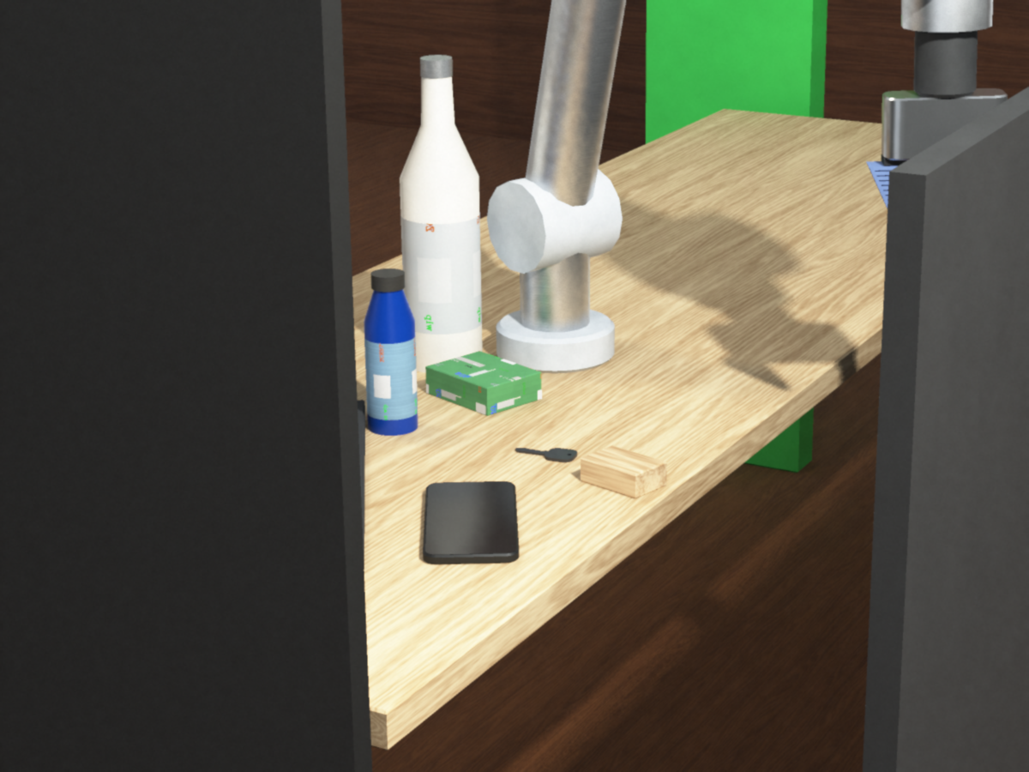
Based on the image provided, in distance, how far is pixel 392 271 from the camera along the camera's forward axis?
1870 mm

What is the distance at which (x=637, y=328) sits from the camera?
2.184m

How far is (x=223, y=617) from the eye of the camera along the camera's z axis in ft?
4.490

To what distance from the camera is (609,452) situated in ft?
5.847

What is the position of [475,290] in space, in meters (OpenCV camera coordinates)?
(-0.038, -0.092, 2.045)

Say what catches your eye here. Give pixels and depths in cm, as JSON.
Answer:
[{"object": "bottle", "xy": [390, 357], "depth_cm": 186.7}, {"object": "box", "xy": [484, 382], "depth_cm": 194.1}]

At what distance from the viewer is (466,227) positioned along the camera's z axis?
2015 mm

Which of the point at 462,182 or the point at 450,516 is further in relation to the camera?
the point at 462,182

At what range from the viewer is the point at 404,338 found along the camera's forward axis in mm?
1867

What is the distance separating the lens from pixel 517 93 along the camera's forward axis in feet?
18.980

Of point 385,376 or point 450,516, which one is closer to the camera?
point 450,516

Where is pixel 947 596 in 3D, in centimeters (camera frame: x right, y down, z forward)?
(25.6, 12.4, 124.7)

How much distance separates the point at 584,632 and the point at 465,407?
38.99 inches

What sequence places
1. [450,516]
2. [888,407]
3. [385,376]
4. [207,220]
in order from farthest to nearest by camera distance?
[385,376] > [450,516] > [207,220] > [888,407]

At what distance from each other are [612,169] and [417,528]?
4.122 ft

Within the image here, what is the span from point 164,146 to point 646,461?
24.22 inches

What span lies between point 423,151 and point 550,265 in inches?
6.45

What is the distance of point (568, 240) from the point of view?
79.37 inches
